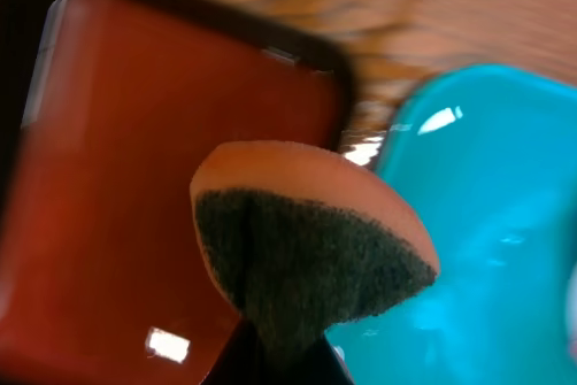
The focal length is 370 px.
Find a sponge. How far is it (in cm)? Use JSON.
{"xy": [315, 243], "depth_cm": 7.1}
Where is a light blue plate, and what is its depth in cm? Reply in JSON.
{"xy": [512, 162], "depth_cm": 21.2}
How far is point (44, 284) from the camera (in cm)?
24.0
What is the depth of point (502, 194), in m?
0.215
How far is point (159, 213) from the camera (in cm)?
22.9
